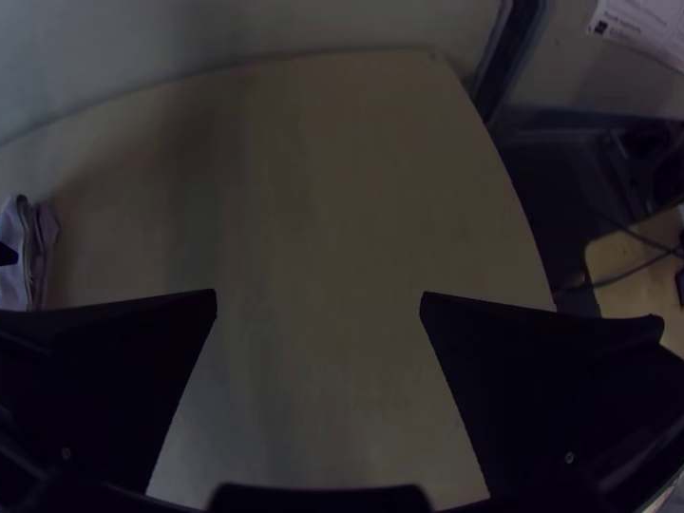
Query: Has point (285, 174) got more than 0.17 m of space between it and the camera? Format: JSON
Result: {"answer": true}
Query: Has point (233, 315) got more than 0.14 m of space between it and the camera? Format: JSON
Result: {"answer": true}
Query: Has point (429, 189) got more than 0.1 m of space between it and the camera? Format: JSON
Result: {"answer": true}
Query: Has point (220, 142) got more than 0.1 m of space between it and the camera? Format: JSON
Result: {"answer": true}
Query: Has point (379, 430) got more than 0.2 m of space between it and the camera? Format: JSON
Result: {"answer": true}
Query: Has point (409, 133) got more than 0.2 m of space between it and the camera? Format: JSON
Result: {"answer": true}
Query: How far is point (507, 237) from me, looking through this camera (metres)? Format: JSON
Result: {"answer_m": 0.337}
